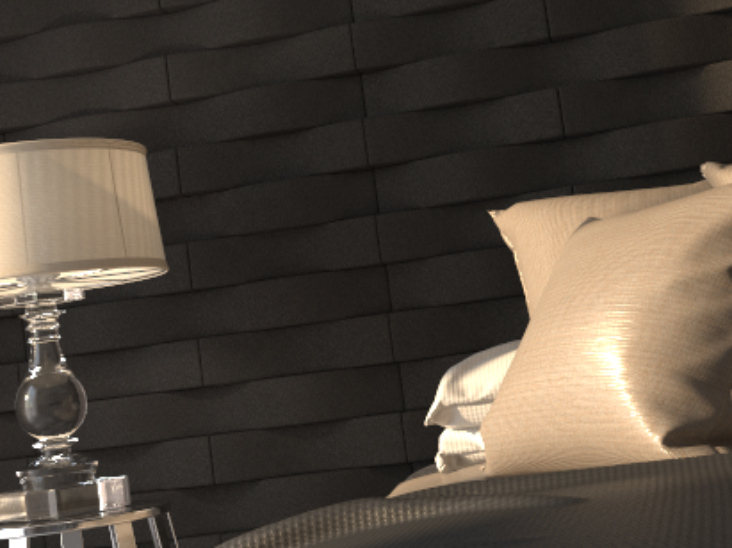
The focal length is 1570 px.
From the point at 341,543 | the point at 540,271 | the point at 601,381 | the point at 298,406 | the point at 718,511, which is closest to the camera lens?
the point at 718,511

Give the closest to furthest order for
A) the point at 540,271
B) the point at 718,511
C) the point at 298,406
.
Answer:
1. the point at 718,511
2. the point at 540,271
3. the point at 298,406

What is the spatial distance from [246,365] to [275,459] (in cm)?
20

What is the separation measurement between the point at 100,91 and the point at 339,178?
1.84 ft

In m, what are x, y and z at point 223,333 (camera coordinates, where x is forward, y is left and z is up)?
(3.26, 0.30, -0.12)

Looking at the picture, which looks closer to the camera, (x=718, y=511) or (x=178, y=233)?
(x=718, y=511)

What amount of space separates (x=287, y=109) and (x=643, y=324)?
4.58 ft

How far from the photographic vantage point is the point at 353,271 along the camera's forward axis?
3.20m

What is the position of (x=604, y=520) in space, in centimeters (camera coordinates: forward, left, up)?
(142, -21, -22)

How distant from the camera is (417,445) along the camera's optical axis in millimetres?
3132

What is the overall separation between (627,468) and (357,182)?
61.5 inches

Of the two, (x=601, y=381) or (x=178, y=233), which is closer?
(x=601, y=381)

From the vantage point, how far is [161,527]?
8.91 feet

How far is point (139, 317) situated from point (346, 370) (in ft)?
1.48

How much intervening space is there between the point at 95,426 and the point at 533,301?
3.71 feet

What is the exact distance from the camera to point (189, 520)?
325cm

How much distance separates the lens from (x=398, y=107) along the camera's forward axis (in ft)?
10.5

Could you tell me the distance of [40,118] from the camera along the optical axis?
3.34 m

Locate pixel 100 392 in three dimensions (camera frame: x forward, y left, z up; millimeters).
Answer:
(3301, 557, -247)

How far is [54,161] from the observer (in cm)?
262

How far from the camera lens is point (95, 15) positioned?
3.34 m

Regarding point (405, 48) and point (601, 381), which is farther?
point (405, 48)

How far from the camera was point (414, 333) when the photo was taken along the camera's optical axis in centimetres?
314
